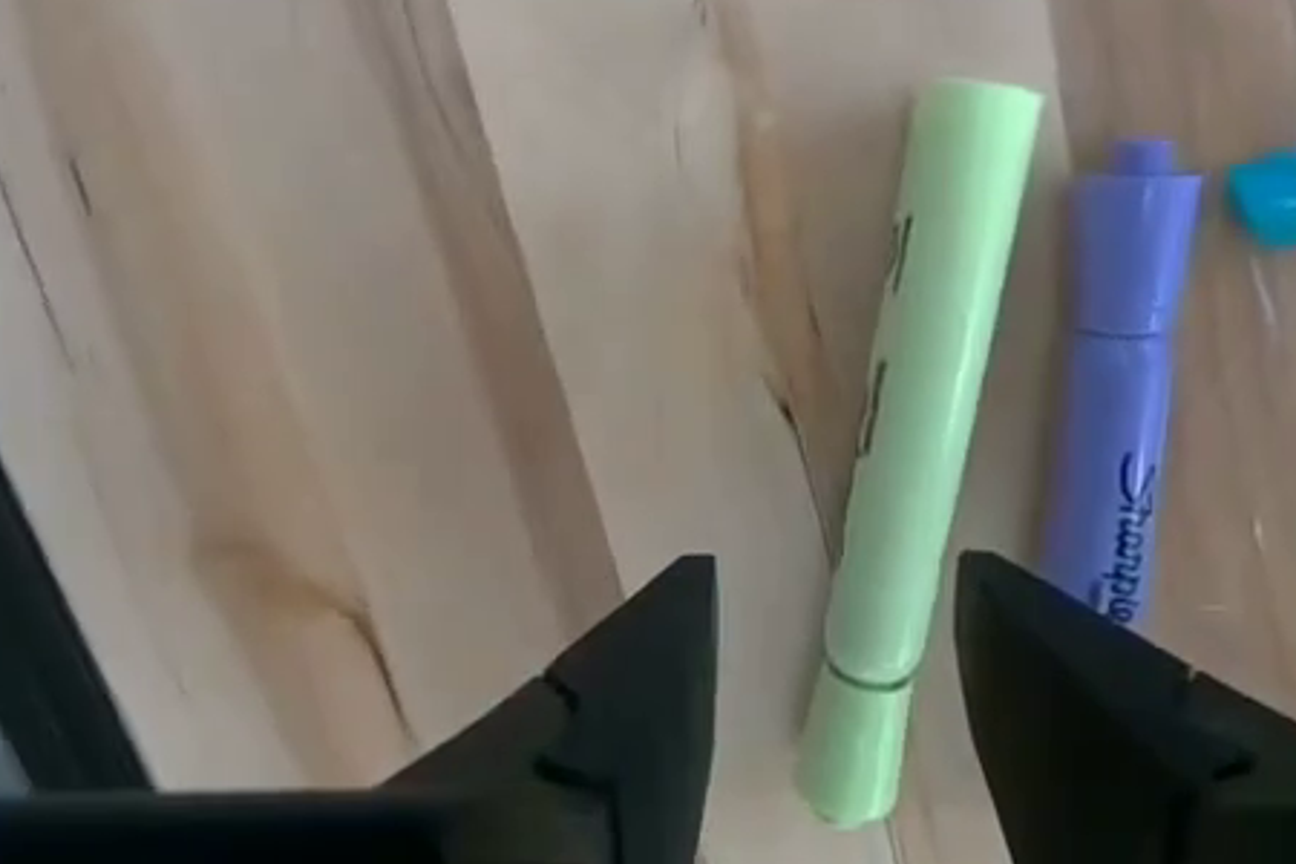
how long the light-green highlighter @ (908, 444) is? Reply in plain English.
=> My estimate is 125 millimetres.
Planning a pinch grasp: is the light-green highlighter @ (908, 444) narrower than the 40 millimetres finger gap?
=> yes
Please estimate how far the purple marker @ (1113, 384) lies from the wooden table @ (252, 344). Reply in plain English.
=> roughly 135 millimetres
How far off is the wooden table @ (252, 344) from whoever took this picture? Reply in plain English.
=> Roughly 149 millimetres from the viewpoint.
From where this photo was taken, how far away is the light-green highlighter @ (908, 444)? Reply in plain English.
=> Maybe 147 millimetres.
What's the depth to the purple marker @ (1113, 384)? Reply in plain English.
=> Approximately 142 millimetres.
